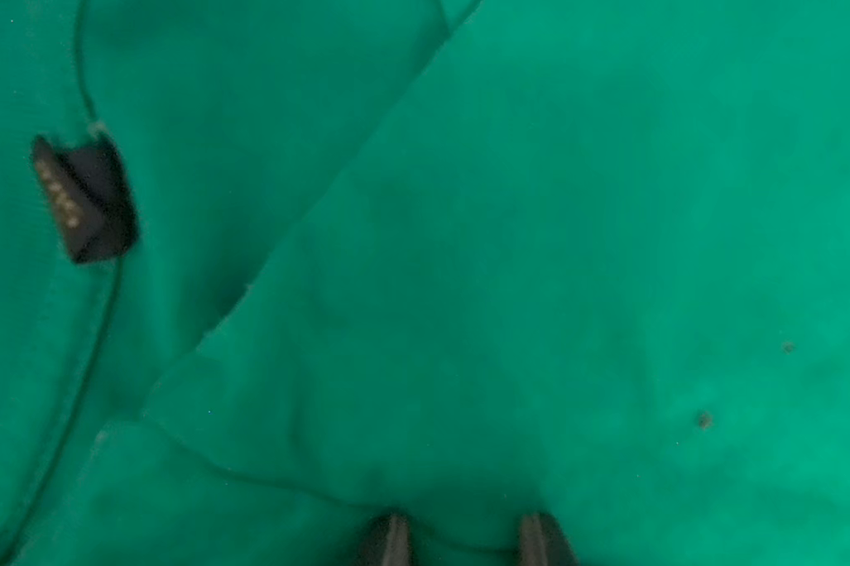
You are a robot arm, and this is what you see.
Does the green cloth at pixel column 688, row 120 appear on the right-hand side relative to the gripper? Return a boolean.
true
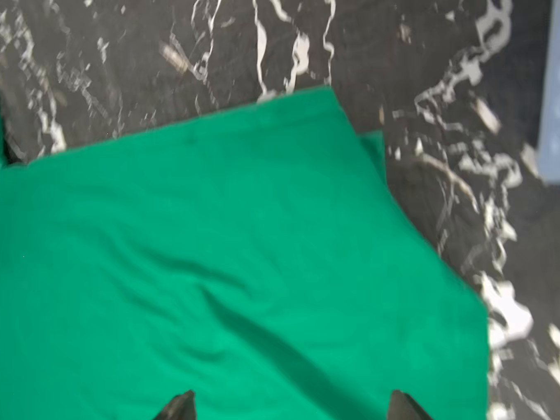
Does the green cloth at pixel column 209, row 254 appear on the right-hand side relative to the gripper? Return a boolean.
false
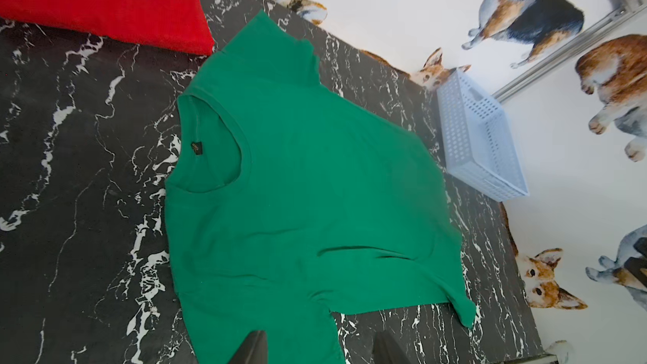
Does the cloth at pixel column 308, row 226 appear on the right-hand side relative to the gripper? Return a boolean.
false
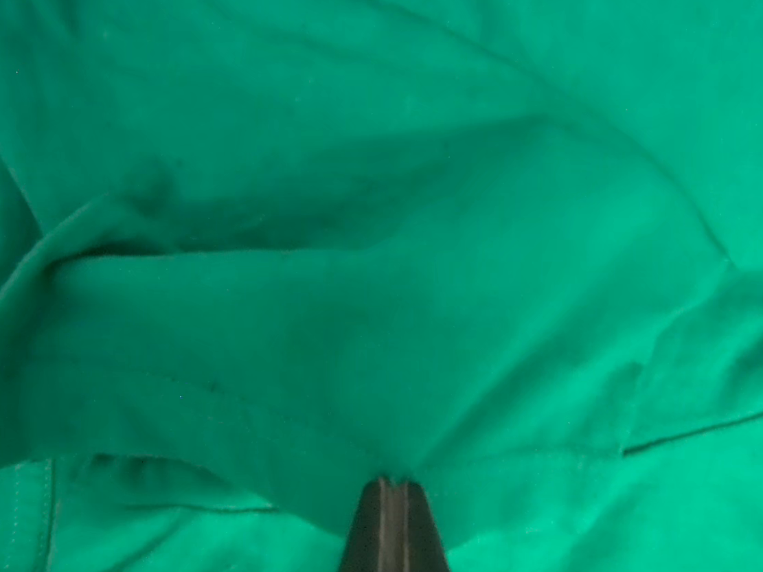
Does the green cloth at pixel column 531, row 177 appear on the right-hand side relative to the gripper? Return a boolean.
true
